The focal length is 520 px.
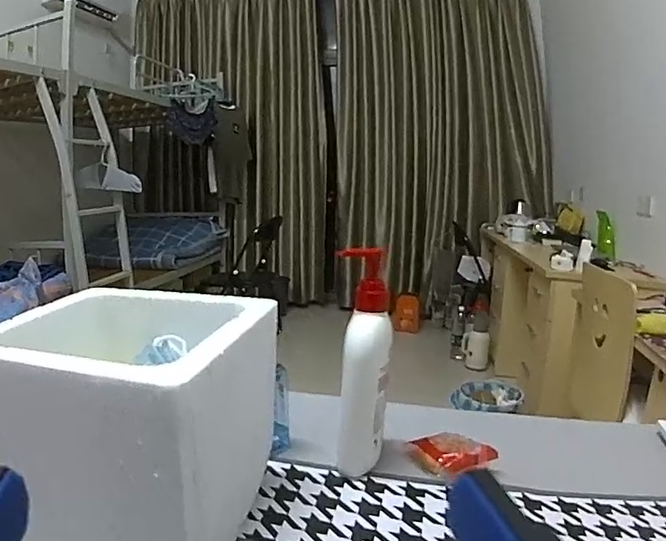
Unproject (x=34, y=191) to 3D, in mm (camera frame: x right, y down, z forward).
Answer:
(-1622, -481, 2473)

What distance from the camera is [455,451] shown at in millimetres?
372

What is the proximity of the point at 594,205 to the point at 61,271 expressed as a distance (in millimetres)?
2372

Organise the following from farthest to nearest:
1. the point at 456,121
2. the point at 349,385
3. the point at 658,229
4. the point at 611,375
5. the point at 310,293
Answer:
1. the point at 310,293
2. the point at 456,121
3. the point at 658,229
4. the point at 611,375
5. the point at 349,385

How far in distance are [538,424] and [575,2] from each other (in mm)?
2613

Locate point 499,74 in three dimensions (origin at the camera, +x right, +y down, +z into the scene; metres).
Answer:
(1.092, -1.243, 2.987)

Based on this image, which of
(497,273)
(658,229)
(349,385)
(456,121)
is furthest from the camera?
(456,121)

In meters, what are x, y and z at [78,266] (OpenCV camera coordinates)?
(-0.882, -0.028, 1.640)

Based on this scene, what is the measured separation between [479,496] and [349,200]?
3234mm

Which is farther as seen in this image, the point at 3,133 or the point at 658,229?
the point at 3,133

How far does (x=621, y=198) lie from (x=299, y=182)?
6.685ft

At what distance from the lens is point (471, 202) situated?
314.9cm

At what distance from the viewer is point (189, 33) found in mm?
3237

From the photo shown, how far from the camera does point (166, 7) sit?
3218 mm

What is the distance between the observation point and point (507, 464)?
1.270ft

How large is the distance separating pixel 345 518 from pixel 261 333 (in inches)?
5.39

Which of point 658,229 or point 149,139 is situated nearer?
point 658,229

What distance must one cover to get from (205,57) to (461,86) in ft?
5.587

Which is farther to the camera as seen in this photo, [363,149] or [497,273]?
[363,149]

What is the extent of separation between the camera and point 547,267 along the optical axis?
5.018 ft

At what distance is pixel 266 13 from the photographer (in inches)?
123.70

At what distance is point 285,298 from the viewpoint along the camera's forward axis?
316.5cm

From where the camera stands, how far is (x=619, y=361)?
0.834 metres
